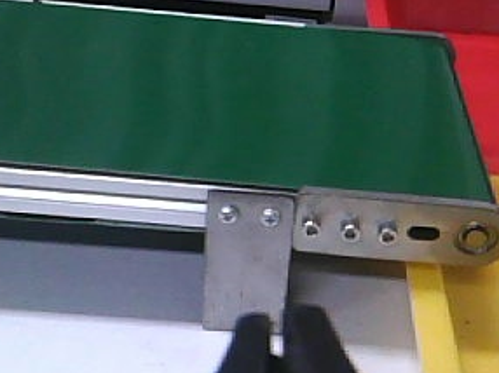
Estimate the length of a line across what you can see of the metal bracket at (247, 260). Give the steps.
Real span ≈ 3.2 cm
Edge pixels: (206, 259), (288, 262)
Span in the image = √((288 − 206)² + (262 − 259)²) = 82 px
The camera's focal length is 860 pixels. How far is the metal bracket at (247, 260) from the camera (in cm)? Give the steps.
Depth = focal length × real span ÷ span in the image = 860 × 3.2 ÷ 82 = 33.6 cm
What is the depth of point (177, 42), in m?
0.420
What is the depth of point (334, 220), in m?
0.320
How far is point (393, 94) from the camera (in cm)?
39.0
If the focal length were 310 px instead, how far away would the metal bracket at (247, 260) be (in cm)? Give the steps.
Depth = focal length × real span ÷ span in the image = 310 × 3.2 ÷ 82 = 12.1 cm
